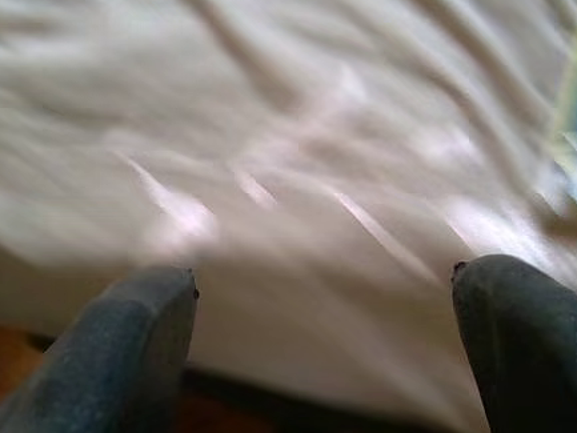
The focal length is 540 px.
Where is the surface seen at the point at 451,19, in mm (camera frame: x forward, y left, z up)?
(235, -70, 85)

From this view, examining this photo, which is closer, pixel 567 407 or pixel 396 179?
pixel 567 407

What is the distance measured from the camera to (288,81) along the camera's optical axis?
238 millimetres

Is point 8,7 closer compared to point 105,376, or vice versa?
point 105,376

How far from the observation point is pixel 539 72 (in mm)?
225

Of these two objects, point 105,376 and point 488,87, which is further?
point 488,87

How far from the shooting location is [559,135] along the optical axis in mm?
217

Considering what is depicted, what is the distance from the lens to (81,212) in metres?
0.241

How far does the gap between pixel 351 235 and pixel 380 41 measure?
87mm

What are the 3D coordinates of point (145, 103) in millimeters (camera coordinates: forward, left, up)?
(245, 65, 51)

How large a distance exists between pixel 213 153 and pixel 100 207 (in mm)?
57

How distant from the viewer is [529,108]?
0.222 m

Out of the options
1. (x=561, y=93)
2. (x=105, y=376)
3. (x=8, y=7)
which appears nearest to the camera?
(x=105, y=376)

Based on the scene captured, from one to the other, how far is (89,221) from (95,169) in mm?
24

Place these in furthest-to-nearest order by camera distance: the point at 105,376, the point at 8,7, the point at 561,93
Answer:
the point at 8,7
the point at 561,93
the point at 105,376

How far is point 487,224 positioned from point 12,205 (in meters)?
0.210

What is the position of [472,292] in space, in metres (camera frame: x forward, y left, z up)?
(0.093, -0.032, -0.013)

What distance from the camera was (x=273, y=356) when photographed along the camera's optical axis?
247mm

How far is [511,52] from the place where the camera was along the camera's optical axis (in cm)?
22.9

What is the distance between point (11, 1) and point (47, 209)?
0.103 metres

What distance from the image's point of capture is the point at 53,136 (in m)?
0.248

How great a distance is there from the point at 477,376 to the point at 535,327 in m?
0.025

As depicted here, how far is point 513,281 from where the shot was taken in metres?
0.082
